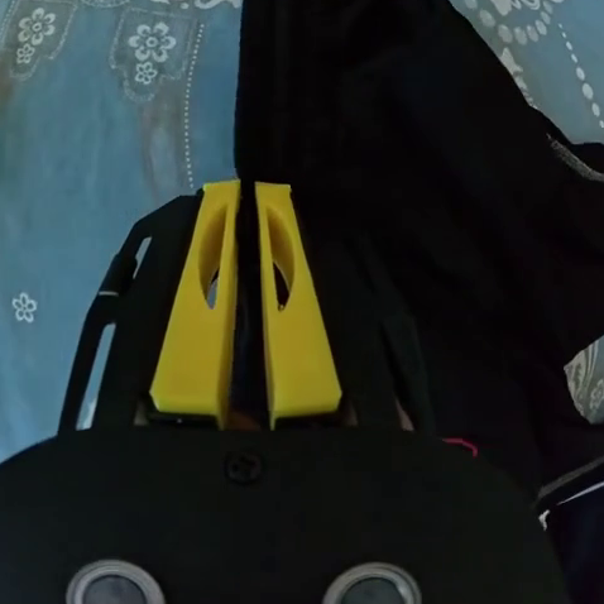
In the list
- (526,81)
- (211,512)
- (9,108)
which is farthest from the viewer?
(526,81)

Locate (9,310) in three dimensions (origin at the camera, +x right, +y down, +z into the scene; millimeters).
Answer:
(-218, 21, 215)

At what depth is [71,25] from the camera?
0.176 m

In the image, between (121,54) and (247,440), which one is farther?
(121,54)

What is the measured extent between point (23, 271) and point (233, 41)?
0.775 ft

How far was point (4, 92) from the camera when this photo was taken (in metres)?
0.177

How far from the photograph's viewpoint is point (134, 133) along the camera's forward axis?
20.8 cm

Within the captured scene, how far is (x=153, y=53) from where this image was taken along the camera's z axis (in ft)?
0.647

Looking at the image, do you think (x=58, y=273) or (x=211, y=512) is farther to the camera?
(x=58, y=273)

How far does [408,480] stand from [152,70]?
0.888ft

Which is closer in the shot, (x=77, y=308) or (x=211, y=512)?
(x=211, y=512)

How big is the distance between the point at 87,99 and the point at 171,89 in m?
0.065

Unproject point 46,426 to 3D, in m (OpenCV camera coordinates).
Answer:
(-0.196, 0.115, 0.238)

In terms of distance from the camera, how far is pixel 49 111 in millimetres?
190

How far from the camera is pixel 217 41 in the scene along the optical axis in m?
0.204

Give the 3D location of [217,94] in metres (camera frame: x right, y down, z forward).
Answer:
(-0.057, -0.143, 0.213)

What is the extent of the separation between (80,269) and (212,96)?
0.517 feet

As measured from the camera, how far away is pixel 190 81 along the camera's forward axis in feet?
0.681

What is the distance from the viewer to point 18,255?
0.208m

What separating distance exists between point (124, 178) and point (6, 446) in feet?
0.851

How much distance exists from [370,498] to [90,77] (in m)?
0.286

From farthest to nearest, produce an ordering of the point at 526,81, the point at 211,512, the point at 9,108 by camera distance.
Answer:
the point at 526,81
the point at 9,108
the point at 211,512

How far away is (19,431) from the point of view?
0.771ft
